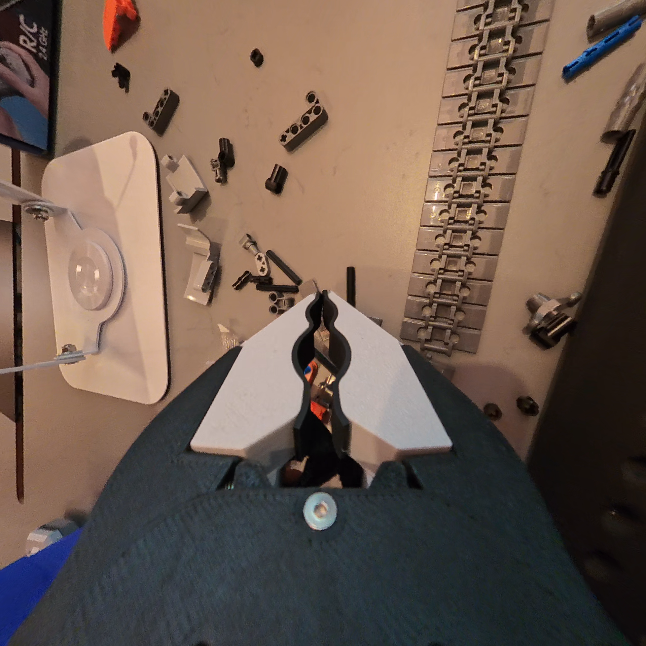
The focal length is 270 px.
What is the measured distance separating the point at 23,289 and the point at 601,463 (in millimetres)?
514

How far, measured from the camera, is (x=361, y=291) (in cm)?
16.0

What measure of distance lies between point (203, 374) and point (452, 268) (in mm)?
126

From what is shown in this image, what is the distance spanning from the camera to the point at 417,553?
44 millimetres

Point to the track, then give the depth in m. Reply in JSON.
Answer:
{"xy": [468, 195], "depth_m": 0.134}

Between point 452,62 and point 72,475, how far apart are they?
1.622 feet

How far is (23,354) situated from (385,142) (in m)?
0.457

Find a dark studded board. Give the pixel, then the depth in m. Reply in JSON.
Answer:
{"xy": [594, 349], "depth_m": 0.109}

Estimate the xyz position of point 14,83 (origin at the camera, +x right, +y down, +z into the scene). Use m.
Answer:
(-0.265, -0.206, 0.233)

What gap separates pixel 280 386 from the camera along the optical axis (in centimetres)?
8.0

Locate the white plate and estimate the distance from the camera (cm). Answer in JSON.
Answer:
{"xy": [140, 349], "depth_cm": 23.8}

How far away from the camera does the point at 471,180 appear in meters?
0.133

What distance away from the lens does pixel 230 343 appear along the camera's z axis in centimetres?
18.9

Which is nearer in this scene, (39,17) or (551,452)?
(551,452)

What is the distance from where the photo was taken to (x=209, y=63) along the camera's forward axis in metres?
0.187

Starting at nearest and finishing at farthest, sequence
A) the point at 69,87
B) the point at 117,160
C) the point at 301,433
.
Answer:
the point at 301,433 < the point at 117,160 < the point at 69,87

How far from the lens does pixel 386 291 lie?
0.508ft

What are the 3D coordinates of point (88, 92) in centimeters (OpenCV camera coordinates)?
(-20.6, -20.3, 23.8)

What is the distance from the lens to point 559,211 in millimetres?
121

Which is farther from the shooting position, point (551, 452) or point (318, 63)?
point (318, 63)
